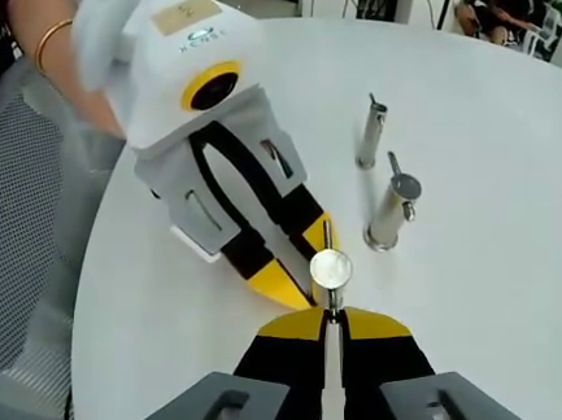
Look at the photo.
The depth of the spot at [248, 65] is 4 inches.
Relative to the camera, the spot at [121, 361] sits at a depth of 6 inches.
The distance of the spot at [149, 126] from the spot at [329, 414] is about 7 inches.
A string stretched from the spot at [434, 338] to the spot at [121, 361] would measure 9 inches.
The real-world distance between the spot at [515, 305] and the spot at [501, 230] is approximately 3 inches.
